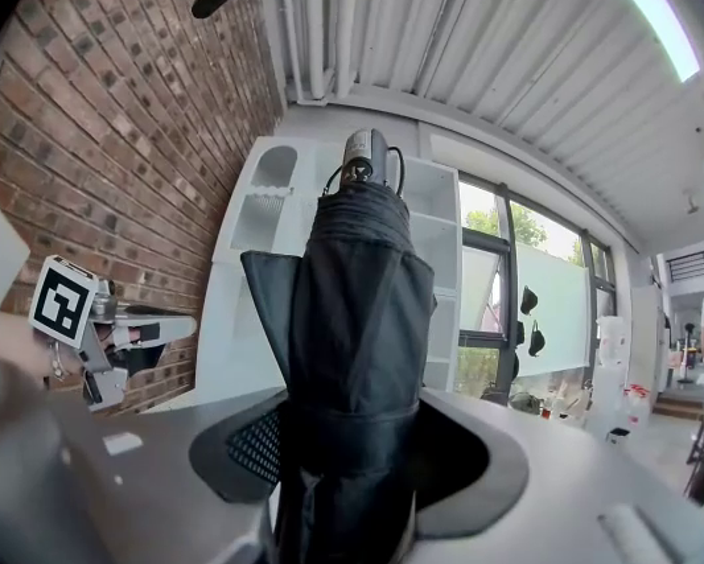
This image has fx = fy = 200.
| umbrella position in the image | (353, 289) |
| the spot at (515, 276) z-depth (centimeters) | 134.4 |
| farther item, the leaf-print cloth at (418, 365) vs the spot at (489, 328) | not in this picture |
